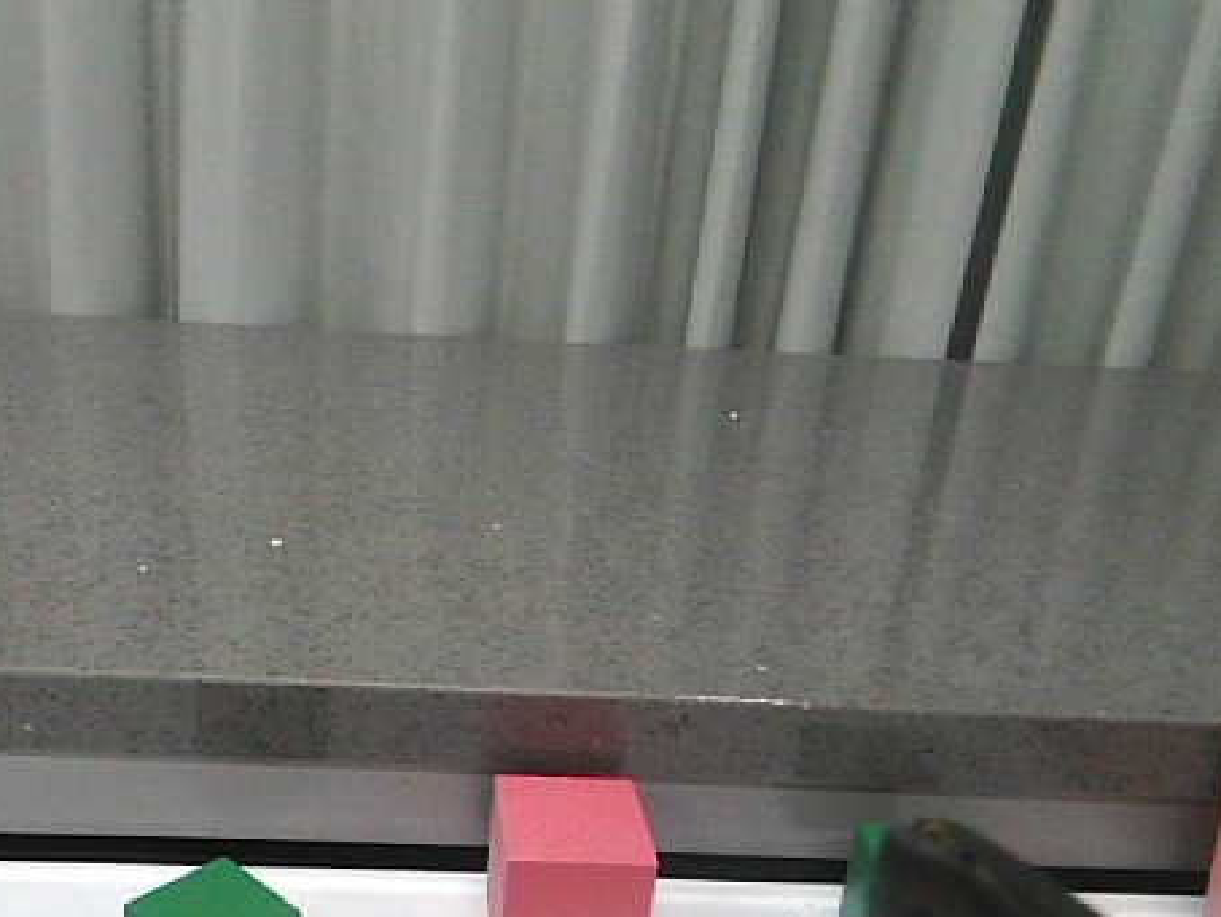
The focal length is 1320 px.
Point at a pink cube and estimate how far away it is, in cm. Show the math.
Position in the image: (568, 840)
Edges: (490, 880), (652, 880)
Size in the image = 652 − 490 = 162 px
Real size ≈ 6.2 cm
Distance from the camera = focal length × real size ÷ size in the image = 1320 × 6.2 ÷ 162 = 50.5 cm
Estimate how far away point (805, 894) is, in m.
0.595
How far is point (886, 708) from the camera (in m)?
0.563
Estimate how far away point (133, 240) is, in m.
1.095
